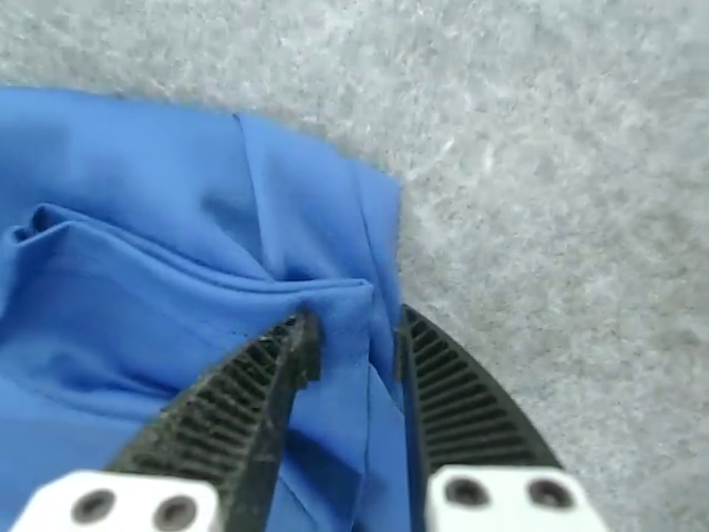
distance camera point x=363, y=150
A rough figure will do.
Approx. 14 centimetres
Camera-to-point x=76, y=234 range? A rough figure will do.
Approx. 13 centimetres
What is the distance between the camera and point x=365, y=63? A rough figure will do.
Approx. 13 centimetres
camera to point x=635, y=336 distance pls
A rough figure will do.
Approx. 16 centimetres
